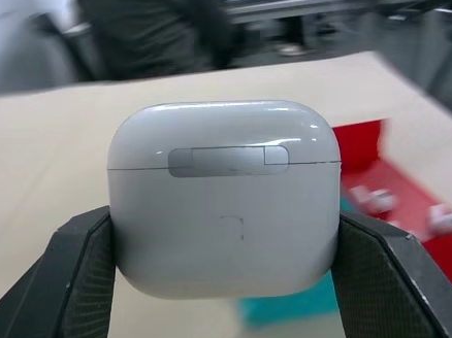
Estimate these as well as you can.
Query: Planning a pinch grasp: is the white case seen at <225, 188> narrower than the 3.6 cm finger gap? (Y/N)
Result: N.
Query: Depth reading at the white case seen at <225, 188>? Answer in cm. A rough figure will do.
Result: 9 cm.
